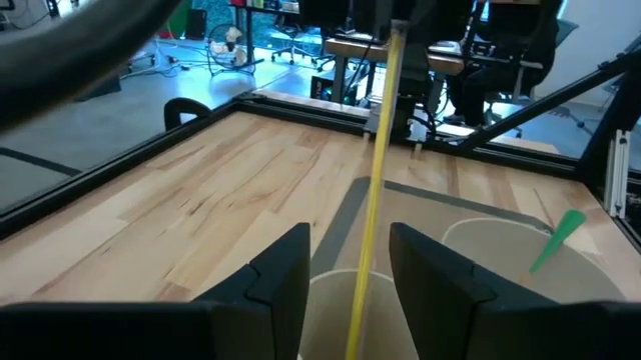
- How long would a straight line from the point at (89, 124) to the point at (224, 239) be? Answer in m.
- Taking depth into account, the point at (89, 124) and the point at (224, 239) are 2.98 m apart.
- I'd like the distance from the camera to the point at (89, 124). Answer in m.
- The camera depth at the point at (89, 124) is 2.67 m.
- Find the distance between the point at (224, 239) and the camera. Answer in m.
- The camera's distance to the point at (224, 239) comes out to 0.38 m.
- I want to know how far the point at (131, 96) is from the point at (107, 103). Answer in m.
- As the crow flies, the point at (131, 96) to the point at (107, 103) is 0.28 m.
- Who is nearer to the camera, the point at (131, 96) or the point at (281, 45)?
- Between the point at (131, 96) and the point at (281, 45), the one more in the foreground is the point at (131, 96).
